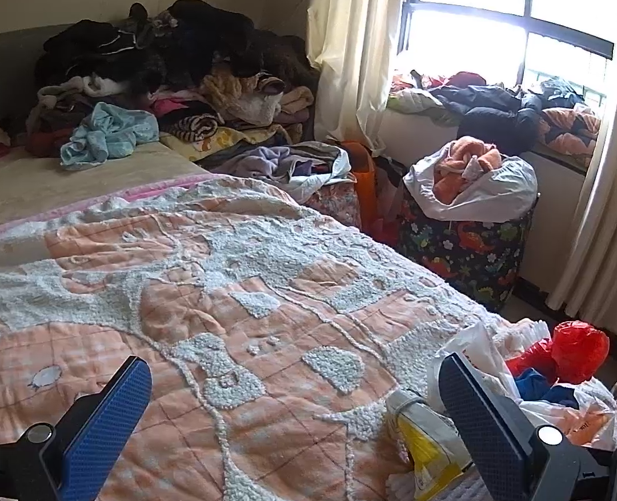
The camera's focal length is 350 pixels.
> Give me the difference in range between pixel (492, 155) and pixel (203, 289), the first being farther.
The gap is 0.701 metres.
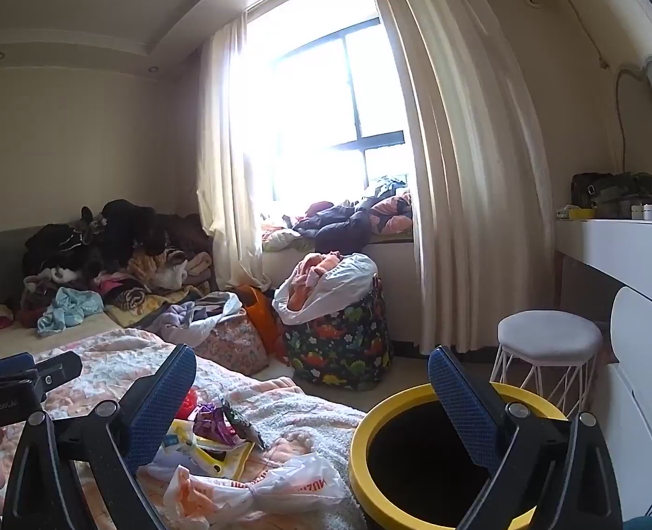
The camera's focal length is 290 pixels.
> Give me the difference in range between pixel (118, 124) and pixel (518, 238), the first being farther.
The gap is 0.903 metres.
